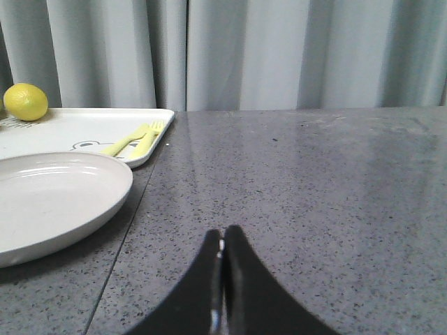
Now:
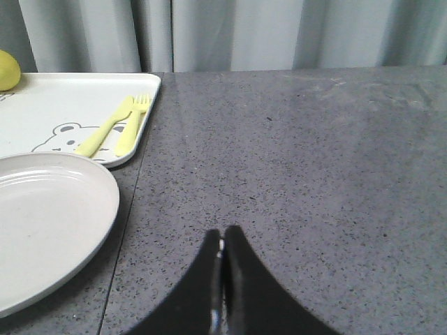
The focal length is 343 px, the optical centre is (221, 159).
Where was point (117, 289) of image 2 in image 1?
[126, 252]
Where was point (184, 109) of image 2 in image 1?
[195, 133]
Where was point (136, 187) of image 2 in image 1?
[148, 183]
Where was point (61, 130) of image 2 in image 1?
[80, 146]
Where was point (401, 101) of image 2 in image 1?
[400, 129]
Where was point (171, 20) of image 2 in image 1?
[186, 65]
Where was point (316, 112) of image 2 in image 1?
[319, 135]
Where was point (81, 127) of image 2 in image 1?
[99, 143]
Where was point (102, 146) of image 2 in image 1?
[117, 156]
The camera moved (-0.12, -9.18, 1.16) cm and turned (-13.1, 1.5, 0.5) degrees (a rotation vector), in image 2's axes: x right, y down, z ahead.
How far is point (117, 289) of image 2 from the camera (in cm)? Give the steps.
In image 1: (126, 252)
Lens distortion: small
Corrected for the turn = (126, 252) rotated by (13.1, -1.5, -0.5) degrees = (120, 173)
Parallax in y = 173 - 289 = -116 px
Pixels from centre = 173 - 159 = 14 px
Depth = (focal length × move down - pixels from centre × move ahead) / parallax = (343 × (-9.18) - 14 × 1.16) / (-116) = (-3148.74 - 16.24) / (-116) = -3164.98 / (-116) = 27.3 cm
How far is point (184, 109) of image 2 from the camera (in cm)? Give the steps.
In image 1: (195, 133)
Lens distortion: small
Corrected for the turn = (195, 133) rotated by (13.1, -1.5, -0.5) degrees = (184, 51)
Parallax in y = 51 - 109 = -58 px
Pixels from centre = 51 - 159 = -108 px
Depth = (focal length × move down - pixels from centre × move ahead) / parallax = (343 × (-9.18) - (-108) × 1.16) / (-58) = (-3148.74 - (-125.28)) / (-58) = -3023.46 / (-58) = 52.1 cm
